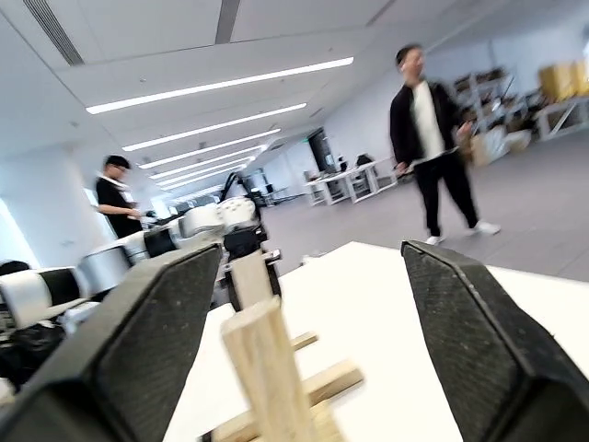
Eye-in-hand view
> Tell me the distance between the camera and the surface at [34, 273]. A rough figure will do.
33 cm
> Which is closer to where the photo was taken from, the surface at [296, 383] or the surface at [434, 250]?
the surface at [434, 250]
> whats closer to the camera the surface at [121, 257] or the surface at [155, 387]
the surface at [155, 387]
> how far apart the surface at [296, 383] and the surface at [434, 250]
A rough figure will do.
21 cm
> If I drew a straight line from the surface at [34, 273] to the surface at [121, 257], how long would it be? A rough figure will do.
9 cm
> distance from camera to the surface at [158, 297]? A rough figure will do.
6 cm
